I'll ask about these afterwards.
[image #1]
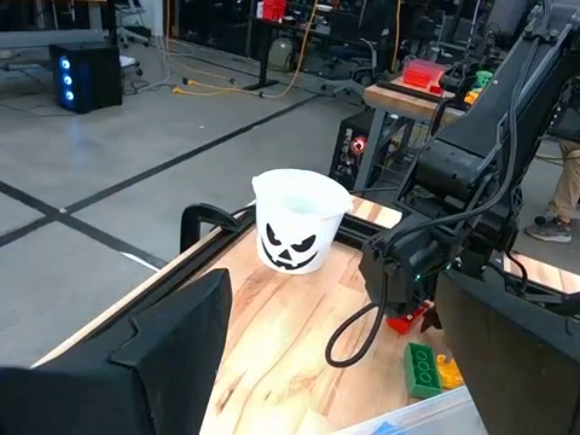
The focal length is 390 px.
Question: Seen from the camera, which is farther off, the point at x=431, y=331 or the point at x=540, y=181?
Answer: In this photo, of the point at x=431, y=331 and the point at x=540, y=181, the more distant one is the point at x=540, y=181.

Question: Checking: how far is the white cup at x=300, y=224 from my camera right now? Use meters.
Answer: The depth of the white cup at x=300, y=224 is 0.55 m.

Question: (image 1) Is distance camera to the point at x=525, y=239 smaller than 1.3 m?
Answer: no

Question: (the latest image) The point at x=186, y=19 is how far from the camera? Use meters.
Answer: The distance between the lens and the point at x=186, y=19 is 5.39 m.

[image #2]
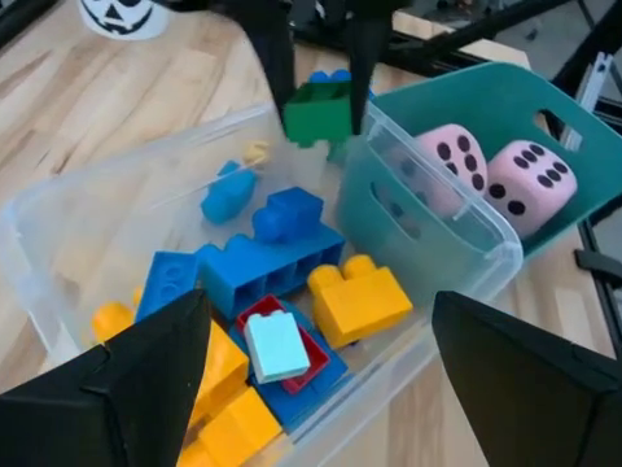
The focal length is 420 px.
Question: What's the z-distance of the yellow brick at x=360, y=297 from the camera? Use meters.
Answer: From the viewpoint of this photo, the yellow brick at x=360, y=297 is 0.32 m away.

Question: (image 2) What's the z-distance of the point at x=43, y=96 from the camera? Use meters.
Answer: The photo places the point at x=43, y=96 at a depth of 0.44 m.

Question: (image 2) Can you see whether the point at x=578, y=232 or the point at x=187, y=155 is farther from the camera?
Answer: Of the two, the point at x=578, y=232 and the point at x=187, y=155, the farther is the point at x=578, y=232.

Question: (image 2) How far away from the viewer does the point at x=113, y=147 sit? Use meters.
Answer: The point at x=113, y=147 is at a depth of 0.43 m.

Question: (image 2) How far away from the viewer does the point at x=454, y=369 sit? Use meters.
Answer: Looking through the camera, the point at x=454, y=369 is about 0.10 m away.

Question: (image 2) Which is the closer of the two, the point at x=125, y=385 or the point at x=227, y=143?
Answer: From the camera's viewpoint, the closer of the point at x=125, y=385 and the point at x=227, y=143 is the point at x=125, y=385.

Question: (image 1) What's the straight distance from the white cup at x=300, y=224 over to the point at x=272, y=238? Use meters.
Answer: Going straight from the white cup at x=300, y=224 to the point at x=272, y=238 covers 0.05 m.

